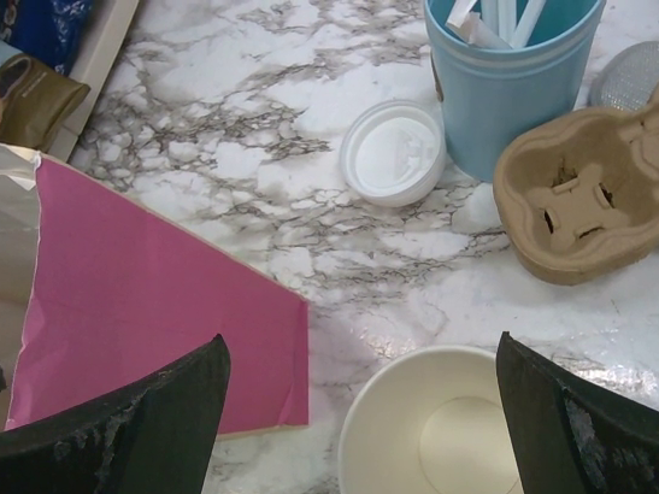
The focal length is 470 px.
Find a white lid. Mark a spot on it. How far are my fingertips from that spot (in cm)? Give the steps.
Where the fingertips would meet: at (360, 354), depth: about 14.9 cm
White lid: at (394, 150), depth: about 41.5 cm
Ahead = object depth - fingertip depth = 41.5 - 14.9 = 26.6 cm
Right of the fingertips: about 1.9 cm
Down from the fingertips: about -14.4 cm
Distance = sqrt(ahead^2 + right^2 + down^2) = sqrt(26.6^2 + 1.9^2 + (-14.4)^2) = 30.3 cm
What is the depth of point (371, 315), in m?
0.406
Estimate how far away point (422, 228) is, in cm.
41.6
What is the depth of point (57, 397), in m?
0.157
